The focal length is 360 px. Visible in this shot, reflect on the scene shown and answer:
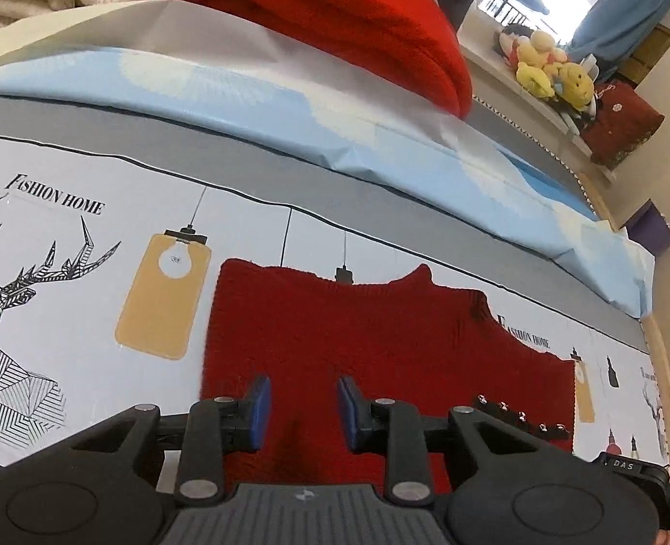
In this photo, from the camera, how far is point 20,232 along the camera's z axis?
238 millimetres

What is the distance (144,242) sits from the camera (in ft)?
0.969

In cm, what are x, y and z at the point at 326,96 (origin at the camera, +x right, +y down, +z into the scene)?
(-1.0, -28.3, 53.5)

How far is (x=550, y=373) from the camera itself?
15.52 inches

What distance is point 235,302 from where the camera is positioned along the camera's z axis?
0.288 meters

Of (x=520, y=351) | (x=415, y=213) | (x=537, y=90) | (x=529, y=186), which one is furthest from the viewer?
(x=537, y=90)

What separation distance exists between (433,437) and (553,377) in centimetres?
40.3

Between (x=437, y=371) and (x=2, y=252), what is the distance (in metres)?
0.430

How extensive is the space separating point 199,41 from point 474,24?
1.392 metres

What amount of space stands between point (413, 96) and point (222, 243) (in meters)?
0.433

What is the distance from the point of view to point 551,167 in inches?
40.75

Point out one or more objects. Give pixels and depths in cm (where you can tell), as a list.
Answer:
- dark red box (622, 123)
- bright red knit (356, 25): 45.7 cm
- light blue paper sheet (269, 98): 47.4 cm
- printed sheet (75, 273): 24.9 cm
- purple box (651, 229)

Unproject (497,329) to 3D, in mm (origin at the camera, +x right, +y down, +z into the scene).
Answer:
(198, 66, 404)

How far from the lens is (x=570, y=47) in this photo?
50.02 inches

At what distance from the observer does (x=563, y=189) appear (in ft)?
2.928

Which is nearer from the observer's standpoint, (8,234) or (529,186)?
(8,234)

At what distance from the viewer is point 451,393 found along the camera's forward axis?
32.3 cm

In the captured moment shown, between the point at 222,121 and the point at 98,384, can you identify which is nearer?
the point at 98,384
